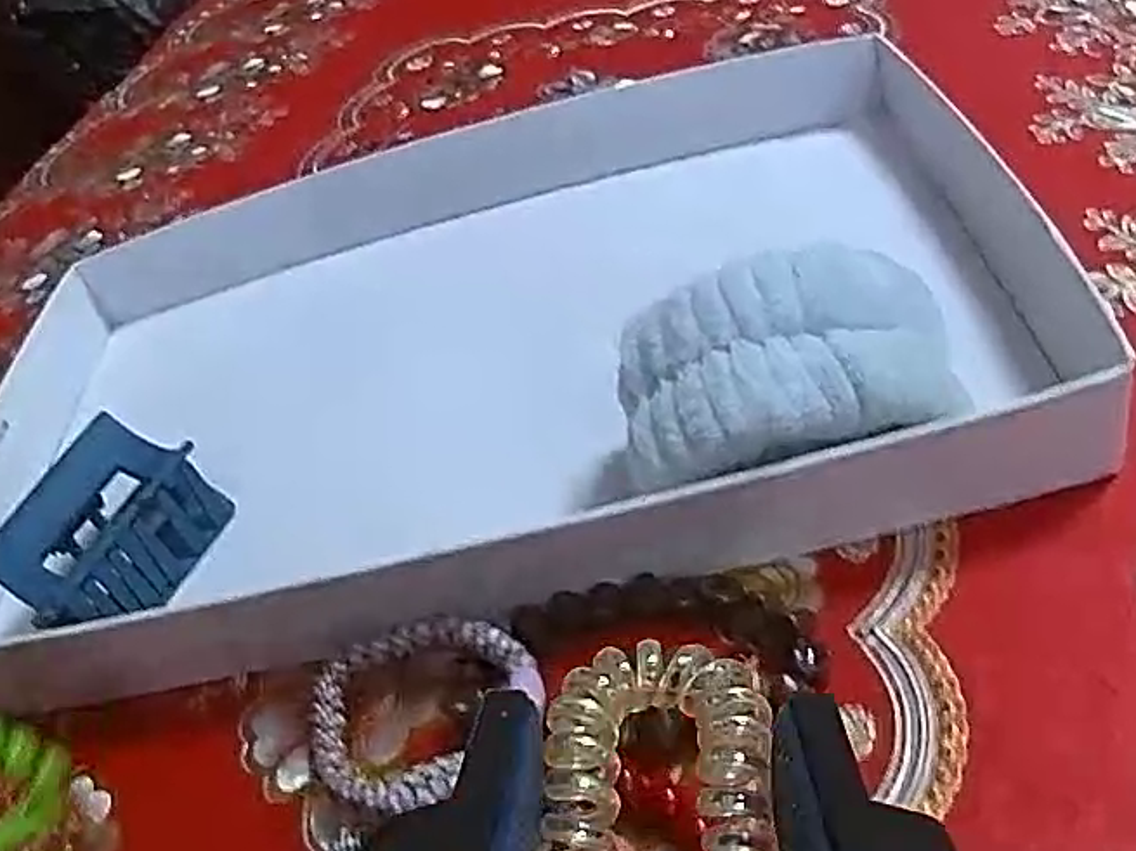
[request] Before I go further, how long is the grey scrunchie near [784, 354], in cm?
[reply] About 7.5 cm.
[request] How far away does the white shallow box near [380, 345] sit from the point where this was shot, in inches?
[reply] Approximately 13.7 in.
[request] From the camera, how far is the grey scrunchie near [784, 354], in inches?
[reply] 9.0 in, roughly.
